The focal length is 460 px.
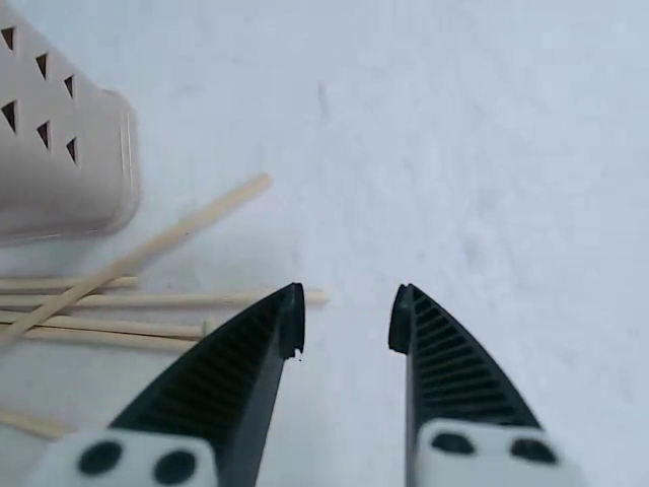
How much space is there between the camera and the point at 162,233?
21.9 centimetres

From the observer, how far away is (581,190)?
8.04 inches

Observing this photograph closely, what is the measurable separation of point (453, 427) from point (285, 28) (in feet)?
0.678

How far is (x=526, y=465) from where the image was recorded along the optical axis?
7.3cm

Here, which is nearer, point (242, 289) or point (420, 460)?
point (420, 460)

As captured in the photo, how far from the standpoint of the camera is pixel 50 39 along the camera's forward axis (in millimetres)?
244

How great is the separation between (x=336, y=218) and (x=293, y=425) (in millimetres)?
93

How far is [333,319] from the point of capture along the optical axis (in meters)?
0.206

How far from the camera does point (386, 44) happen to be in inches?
8.81

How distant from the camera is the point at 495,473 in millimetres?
72

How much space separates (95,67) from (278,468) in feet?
0.703

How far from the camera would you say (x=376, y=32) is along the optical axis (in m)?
0.225

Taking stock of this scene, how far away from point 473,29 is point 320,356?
0.169 meters

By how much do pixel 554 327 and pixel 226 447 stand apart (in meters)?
0.165

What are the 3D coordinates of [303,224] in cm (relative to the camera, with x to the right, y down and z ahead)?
(-0.7, -0.5, 21.4)

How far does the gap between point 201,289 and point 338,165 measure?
8.6 centimetres

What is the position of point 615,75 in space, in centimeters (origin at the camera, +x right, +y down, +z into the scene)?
(13.6, -7.4, 21.1)

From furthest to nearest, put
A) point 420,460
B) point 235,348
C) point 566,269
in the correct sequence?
point 566,269 > point 235,348 > point 420,460

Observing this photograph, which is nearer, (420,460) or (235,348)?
(420,460)

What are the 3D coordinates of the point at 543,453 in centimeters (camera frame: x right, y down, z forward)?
(3.7, 3.5, 7.5)

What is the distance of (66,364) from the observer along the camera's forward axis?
21.4 centimetres

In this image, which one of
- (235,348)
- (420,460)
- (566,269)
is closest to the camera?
(420,460)
